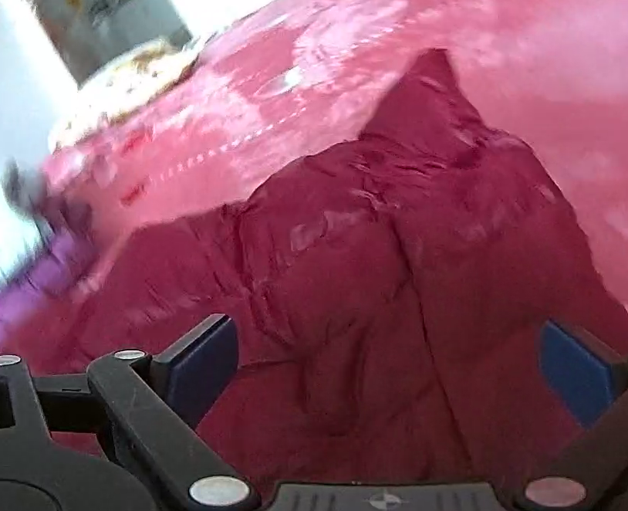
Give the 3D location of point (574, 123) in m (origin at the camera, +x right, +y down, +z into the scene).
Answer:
(0.200, -0.102, 0.401)

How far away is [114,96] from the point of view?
3.805 ft

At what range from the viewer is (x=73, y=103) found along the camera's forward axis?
48.71 inches

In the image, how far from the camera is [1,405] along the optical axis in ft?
0.279

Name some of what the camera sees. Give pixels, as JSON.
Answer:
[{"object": "coat", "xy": [362, 269]}]

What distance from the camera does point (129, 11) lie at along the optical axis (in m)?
2.826

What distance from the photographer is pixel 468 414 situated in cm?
24.9

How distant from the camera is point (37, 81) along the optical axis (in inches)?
109.30

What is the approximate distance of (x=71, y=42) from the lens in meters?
2.816

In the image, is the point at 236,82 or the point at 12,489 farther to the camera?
the point at 236,82

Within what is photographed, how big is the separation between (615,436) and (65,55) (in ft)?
10.456

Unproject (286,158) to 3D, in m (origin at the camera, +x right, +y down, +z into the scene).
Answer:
(-0.030, -0.100, 0.592)

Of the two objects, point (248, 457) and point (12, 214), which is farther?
point (12, 214)

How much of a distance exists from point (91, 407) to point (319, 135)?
1.738 ft

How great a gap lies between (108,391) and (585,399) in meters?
0.088

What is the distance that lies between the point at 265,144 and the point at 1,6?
2715mm

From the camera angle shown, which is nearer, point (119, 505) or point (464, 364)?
point (119, 505)

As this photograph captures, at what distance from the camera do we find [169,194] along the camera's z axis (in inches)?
27.30
